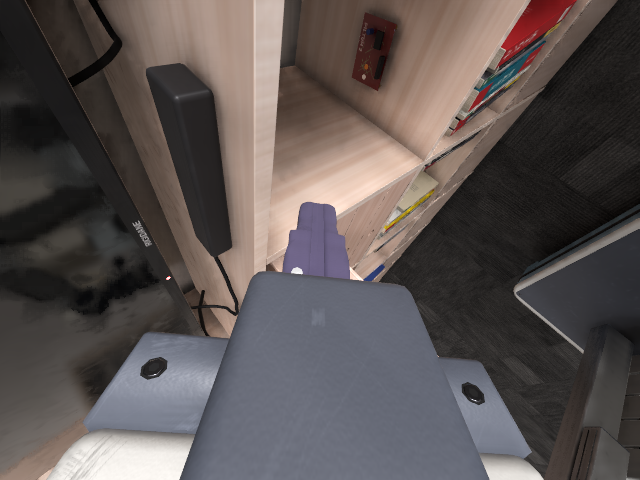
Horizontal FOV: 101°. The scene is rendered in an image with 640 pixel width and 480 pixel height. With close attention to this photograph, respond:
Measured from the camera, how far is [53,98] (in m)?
0.160

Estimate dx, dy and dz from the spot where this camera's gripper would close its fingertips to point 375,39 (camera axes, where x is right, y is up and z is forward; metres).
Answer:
(0.086, 0.289, 0.236)

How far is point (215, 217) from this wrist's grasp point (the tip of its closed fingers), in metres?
0.122

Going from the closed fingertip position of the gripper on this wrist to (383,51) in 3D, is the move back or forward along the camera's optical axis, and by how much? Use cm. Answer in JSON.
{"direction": "forward", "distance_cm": 24.0}

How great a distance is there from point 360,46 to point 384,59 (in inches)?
2.03

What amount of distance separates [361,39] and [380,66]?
0.186 feet

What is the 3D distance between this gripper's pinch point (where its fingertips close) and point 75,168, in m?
0.181

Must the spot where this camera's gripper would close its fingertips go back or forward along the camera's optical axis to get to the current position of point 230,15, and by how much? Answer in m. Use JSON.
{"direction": "back", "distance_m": 0.048}

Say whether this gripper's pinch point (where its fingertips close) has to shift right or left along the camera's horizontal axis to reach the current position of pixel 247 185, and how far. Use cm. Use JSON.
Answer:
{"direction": "left", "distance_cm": 5.1}

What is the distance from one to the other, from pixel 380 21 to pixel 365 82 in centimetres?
8.3

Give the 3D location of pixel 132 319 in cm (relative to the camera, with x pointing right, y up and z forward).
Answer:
(-26.0, -11.0, 36.8)

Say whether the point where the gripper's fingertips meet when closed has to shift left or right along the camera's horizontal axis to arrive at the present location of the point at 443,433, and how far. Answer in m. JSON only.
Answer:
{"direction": "right", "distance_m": 0.016}

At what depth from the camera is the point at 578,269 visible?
803mm

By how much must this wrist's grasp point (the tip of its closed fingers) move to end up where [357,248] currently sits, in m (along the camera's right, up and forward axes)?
(0.086, -0.035, 0.424)

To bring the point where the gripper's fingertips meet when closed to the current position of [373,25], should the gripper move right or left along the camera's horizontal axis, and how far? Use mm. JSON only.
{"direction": "right", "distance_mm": 83}

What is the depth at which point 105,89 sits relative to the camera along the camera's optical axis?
39.3 centimetres

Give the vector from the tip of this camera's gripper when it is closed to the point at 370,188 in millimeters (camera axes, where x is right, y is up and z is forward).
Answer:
(76, 60, 220)

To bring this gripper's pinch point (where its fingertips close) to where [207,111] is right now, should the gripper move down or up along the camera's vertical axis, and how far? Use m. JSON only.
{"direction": "up", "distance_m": 0.066}

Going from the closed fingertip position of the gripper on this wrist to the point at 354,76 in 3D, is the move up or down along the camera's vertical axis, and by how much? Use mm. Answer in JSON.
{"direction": "up", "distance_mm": 270}

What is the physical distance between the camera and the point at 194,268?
67.9 centimetres
